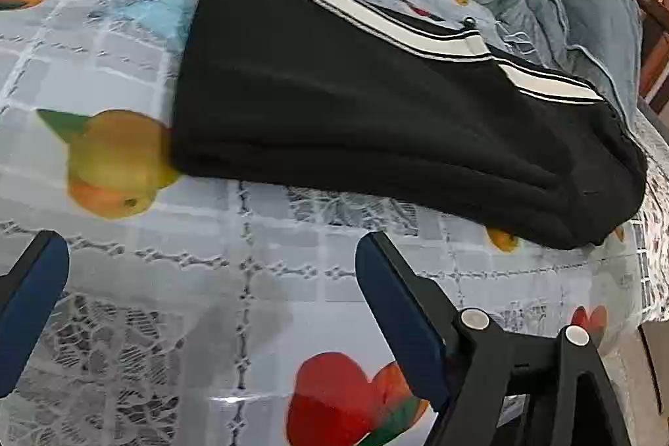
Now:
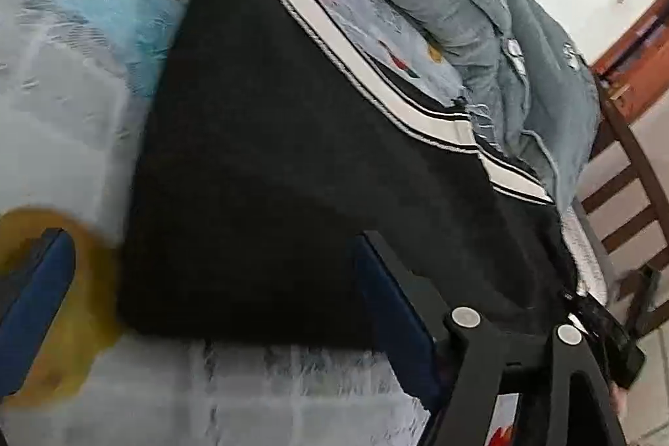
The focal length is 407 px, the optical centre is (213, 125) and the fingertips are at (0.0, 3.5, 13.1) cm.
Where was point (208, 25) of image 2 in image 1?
[215, 5]
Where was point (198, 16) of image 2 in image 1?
[206, 1]
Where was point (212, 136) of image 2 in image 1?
[230, 72]
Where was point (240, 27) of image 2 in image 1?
[240, 1]
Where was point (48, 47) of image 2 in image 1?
[110, 35]
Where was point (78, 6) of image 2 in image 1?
[125, 11]
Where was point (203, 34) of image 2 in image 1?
[212, 11]
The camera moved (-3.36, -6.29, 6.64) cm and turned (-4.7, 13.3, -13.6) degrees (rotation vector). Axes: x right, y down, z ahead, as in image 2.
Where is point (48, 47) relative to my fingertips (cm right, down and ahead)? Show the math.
Same point in image 1: (110, 35)
Lens distortion: small
Without the rotation = (110, 35) rotated by (4.7, -13.3, 13.6) degrees = (30, -46)
Disparity in y = -46 - 47 = -93 px
Pixels from centre = -46 - 125 = -171 px
Depth = (focal length * move down - pixels from centre * move ahead) / disparity = (407 * (-6.29) - (-171) * 6.64) / (-93) = (-2560.03 - (-1135.44)) / (-93) = -1424.59 / (-93) = 15.3 cm
Right of the camera: about -6.7 cm
Down from the camera: about -3.2 cm
From the fingertips = (right, down, depth) - fingertips = (-6.7, -3.2, 15.3) - (0.0, 3.5, 13.1) = (-6.7, -6.7, 2.2) cm
Between the fingers? no
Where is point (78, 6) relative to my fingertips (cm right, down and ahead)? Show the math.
Same point in image 1: (125, 11)
Lens distortion: small
Without the rotation = (125, 11) rotated by (4.7, -13.3, 13.6) degrees = (53, -67)
Disparity in y = -67 - 6 = -73 px
Pixels from centre = -67 - 125 = -192 px
Depth = (focal length * move down - pixels from centre * move ahead) / disparity = (407 * (-6.29) - (-192) * 6.64) / (-73) = (-2560.03 - (-1274.88)) / (-73) = -1285.15 / (-73) = 17.6 cm
Right of the camera: about -6.3 cm
Down from the camera: about -5.6 cm
From the fingertips = (right, down, depth) - fingertips = (-6.3, -5.6, 17.6) - (0.0, 3.5, 13.1) = (-6.3, -9.1, 4.5) cm
Between the fingers? no
